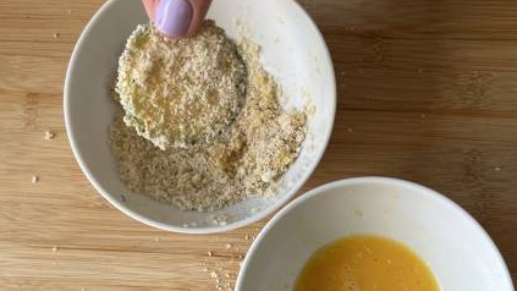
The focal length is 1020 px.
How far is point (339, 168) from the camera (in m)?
0.466
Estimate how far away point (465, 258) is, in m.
0.441
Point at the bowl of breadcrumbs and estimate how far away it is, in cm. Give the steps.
Pixel: (201, 106)
Edges: (71, 141), (333, 72)
Size in pixels = √((333 − 71)² + (141 − 72)²) = 271 px
Physical size ≈ 12.1 cm
Distance from the camera = focal length × physical size ÷ size in pixels = 1020 × 12.1 ÷ 271 = 45.5 cm
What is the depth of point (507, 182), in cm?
46.0
